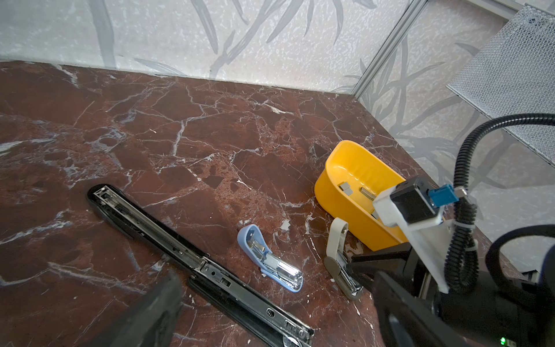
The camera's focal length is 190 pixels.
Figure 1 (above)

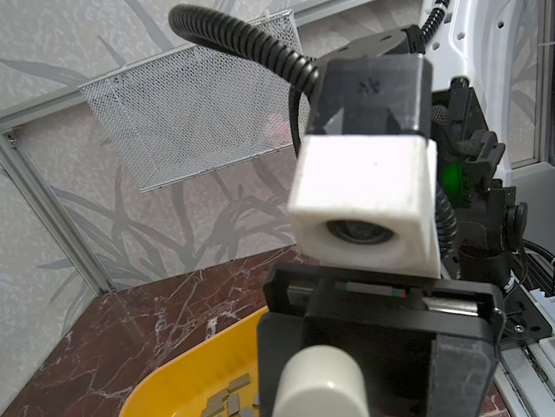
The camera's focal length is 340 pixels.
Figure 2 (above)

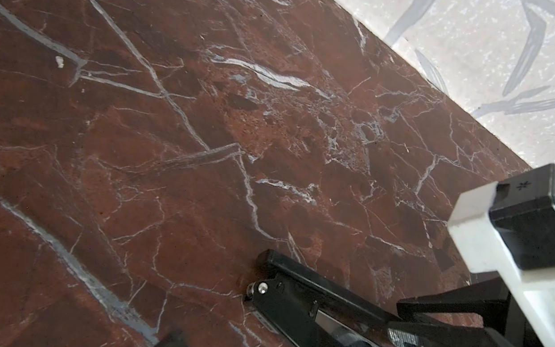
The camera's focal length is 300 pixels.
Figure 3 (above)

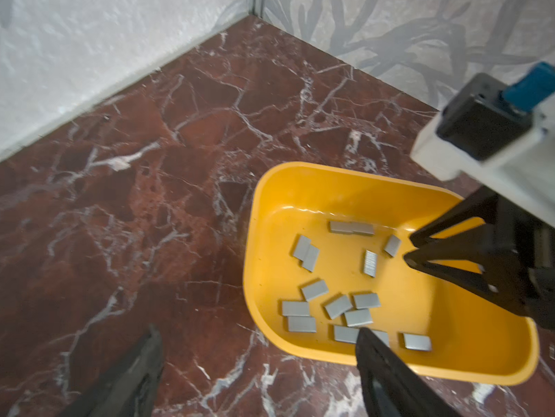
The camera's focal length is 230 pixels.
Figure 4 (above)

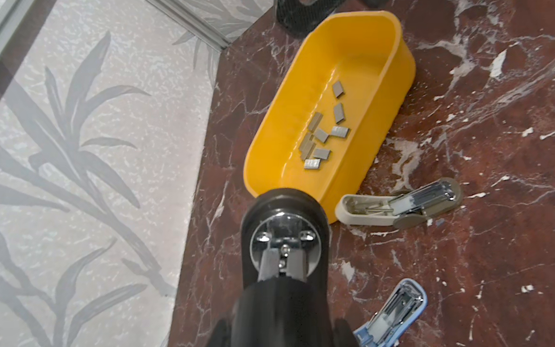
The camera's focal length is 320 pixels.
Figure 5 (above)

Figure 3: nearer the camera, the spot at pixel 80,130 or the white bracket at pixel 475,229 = white bracket at pixel 475,229
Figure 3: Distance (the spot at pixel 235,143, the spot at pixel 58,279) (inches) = 5.2
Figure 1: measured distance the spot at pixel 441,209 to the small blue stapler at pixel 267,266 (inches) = 7.5
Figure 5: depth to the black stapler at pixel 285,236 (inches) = 5.0
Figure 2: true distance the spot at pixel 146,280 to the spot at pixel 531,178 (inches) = 34.7
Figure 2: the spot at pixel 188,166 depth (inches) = 25.4
